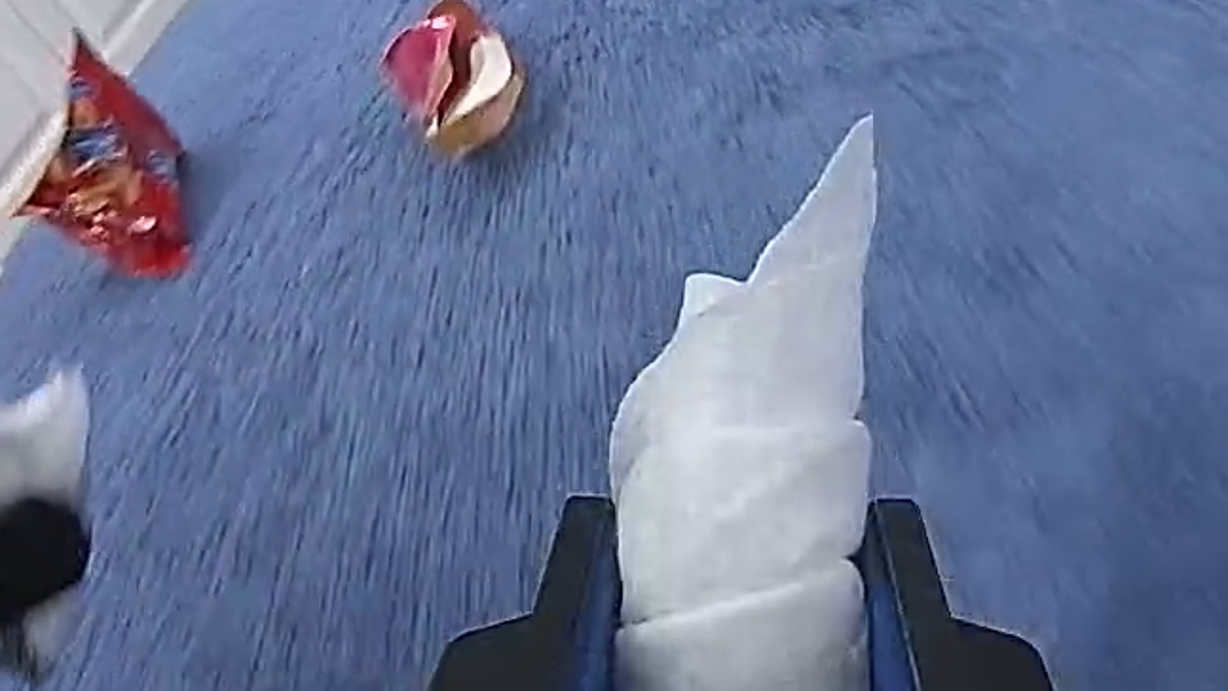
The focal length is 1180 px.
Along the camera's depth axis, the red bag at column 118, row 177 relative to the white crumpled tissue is farther.
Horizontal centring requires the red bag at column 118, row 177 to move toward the right.
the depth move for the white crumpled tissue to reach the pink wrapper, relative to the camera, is farther
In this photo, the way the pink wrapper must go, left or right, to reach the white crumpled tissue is right.
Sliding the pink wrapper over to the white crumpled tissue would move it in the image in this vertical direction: down.
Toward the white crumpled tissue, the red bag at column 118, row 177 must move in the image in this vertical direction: down.
